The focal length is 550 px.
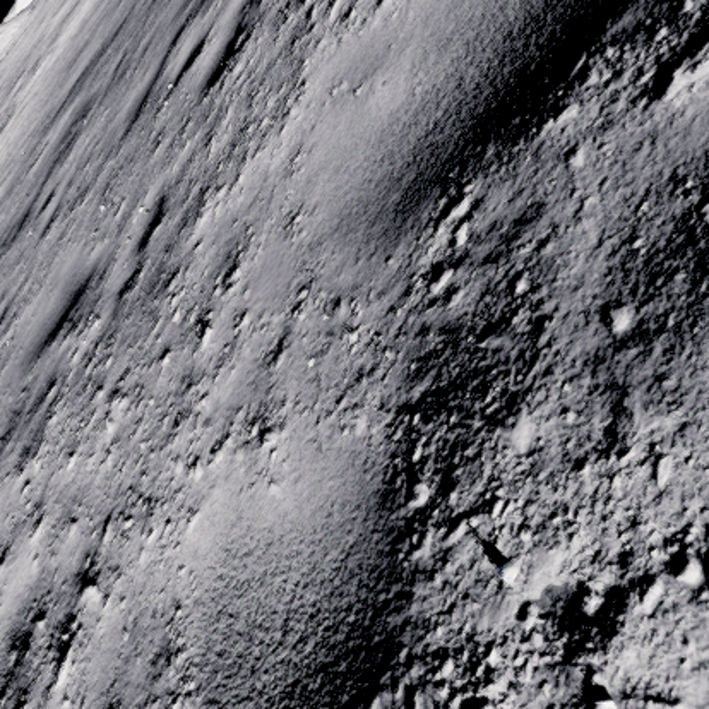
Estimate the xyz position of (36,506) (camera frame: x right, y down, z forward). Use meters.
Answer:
(-1.70, 0.80, 3.15)

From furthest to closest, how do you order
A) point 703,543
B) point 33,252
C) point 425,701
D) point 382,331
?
point 33,252 > point 382,331 > point 425,701 > point 703,543

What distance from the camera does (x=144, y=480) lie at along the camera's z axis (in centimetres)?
228

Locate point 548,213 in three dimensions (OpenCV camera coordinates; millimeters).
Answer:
(449, -327, 1213)

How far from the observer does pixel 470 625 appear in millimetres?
1054

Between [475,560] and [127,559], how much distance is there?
155 cm

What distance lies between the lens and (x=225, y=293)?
2.35 metres

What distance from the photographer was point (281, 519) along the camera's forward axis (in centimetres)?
156

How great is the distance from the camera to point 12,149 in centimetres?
1468

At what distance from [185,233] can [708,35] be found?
2569mm

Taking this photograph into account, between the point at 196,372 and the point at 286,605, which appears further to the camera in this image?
the point at 196,372

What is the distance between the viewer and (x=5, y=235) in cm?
926

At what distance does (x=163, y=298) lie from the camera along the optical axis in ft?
9.47

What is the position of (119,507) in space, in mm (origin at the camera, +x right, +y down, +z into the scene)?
(-953, 610, 2367)

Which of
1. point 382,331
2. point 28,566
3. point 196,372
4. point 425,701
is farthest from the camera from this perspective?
point 28,566

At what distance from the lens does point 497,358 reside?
119 centimetres

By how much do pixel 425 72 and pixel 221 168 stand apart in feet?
5.01

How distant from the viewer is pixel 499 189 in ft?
4.44

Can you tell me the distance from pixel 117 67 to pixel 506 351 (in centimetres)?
869

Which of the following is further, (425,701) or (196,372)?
(196,372)

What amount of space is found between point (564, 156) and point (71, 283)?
446cm

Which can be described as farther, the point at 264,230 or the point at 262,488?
the point at 264,230

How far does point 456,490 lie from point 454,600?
201 mm
